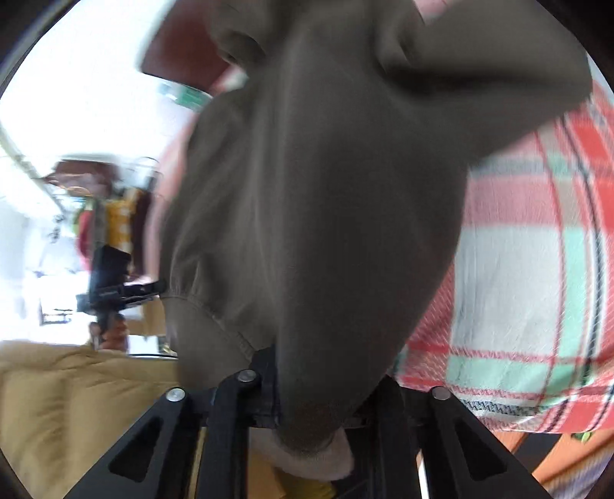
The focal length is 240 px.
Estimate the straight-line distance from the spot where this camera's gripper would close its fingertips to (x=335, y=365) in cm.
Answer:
5.5

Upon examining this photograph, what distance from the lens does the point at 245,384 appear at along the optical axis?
0.238 ft

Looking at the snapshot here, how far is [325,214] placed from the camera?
0.08 meters

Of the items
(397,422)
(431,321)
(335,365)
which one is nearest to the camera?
(397,422)

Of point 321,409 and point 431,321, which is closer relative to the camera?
point 321,409

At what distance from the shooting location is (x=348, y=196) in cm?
8.2

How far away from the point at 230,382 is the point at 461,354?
5.69 inches

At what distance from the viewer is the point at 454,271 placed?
0.443ft

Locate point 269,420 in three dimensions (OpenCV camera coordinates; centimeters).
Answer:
(-1.1, 5.1, 6.5)

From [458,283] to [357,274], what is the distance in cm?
9.9

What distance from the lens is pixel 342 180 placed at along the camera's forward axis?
0.269ft

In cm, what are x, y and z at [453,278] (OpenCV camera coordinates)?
(9.9, 0.9, 13.6)

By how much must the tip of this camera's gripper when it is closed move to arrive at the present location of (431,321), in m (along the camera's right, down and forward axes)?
(0.087, 0.003, 0.015)

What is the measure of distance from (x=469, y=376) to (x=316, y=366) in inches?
4.99

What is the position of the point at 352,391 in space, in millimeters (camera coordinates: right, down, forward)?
(16, 43, 72)

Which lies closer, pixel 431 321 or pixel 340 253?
pixel 340 253

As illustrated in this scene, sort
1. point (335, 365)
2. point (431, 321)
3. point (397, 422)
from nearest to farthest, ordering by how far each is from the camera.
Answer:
point (397, 422)
point (335, 365)
point (431, 321)

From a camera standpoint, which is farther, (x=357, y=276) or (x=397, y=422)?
(x=357, y=276)

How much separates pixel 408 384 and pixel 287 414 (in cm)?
12.5

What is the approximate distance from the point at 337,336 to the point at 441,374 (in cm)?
11.7

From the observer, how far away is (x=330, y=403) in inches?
2.80

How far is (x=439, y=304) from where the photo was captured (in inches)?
5.58

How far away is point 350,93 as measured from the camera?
0.08 metres

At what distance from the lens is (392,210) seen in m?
0.08
